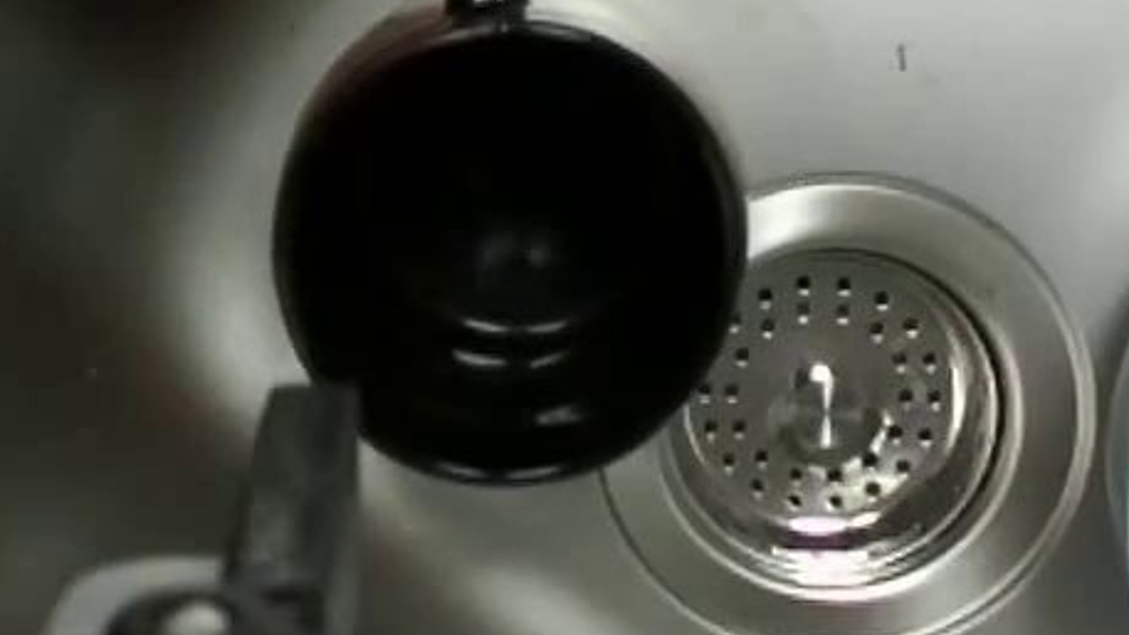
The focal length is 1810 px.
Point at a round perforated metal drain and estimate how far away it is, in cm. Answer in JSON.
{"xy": [831, 445], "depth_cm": 42.0}
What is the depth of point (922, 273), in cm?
41.2
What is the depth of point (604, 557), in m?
0.428
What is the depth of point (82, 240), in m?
0.412
